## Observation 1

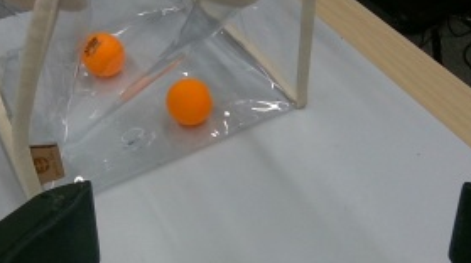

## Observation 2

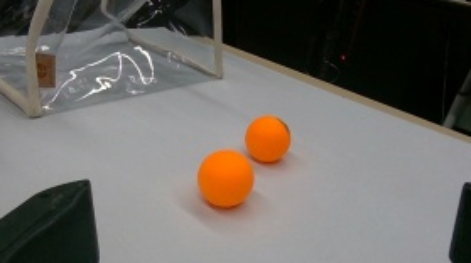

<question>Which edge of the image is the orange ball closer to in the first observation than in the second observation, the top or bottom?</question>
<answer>Top</answer>
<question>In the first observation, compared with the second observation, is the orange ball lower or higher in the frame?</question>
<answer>Higher</answer>
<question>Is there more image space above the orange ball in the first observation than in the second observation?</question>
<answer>No</answer>
